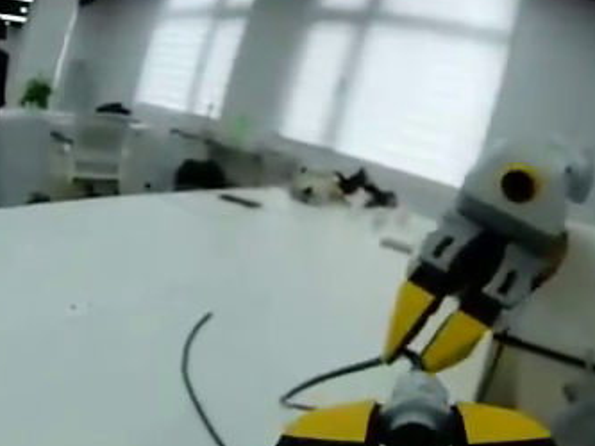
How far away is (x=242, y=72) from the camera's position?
3138 mm

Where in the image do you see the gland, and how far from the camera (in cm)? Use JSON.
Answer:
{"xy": [419, 411], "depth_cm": 9.4}

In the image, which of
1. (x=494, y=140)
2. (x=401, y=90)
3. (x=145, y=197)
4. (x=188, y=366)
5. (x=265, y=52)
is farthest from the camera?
(x=265, y=52)

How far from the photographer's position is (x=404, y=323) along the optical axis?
0.642ft

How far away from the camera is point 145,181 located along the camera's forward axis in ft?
9.343

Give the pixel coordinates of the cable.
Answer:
[184,373]

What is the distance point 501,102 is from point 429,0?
93.1 cm

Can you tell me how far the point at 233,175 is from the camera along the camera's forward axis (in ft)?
8.921

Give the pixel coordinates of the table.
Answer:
(13,336)

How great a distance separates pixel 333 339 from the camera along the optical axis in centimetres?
66.3

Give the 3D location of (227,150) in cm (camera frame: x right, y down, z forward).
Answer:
(-52.9, -52.0, 273.4)

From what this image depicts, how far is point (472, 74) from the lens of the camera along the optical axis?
217.1 cm

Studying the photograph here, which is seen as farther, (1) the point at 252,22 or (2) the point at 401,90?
(1) the point at 252,22

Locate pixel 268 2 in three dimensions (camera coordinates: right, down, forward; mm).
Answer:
(-379, -1909, 2951)

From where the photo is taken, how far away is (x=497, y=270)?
0.734 feet

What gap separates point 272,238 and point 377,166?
1638 millimetres

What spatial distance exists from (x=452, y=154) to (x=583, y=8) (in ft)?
4.694

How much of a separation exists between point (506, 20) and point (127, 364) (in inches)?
106.00

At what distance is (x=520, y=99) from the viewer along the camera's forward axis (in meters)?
2.016

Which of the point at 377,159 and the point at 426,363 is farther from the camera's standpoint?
the point at 377,159
